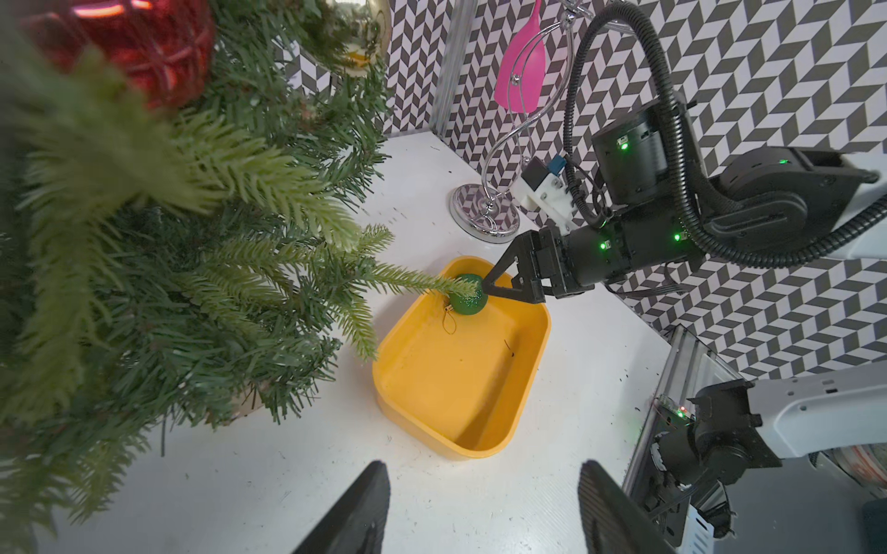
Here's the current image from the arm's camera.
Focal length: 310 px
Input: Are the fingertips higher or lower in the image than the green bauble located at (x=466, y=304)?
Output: Lower.
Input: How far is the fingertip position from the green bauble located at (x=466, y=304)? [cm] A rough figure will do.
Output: 35 cm.
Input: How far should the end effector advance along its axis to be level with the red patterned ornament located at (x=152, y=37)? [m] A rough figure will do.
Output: 0.02 m forward.
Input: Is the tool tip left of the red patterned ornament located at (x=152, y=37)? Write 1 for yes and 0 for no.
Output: 0
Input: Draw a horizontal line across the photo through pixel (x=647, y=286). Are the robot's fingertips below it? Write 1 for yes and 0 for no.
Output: 1.
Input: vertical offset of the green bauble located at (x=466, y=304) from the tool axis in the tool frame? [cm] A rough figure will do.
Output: 13 cm down.
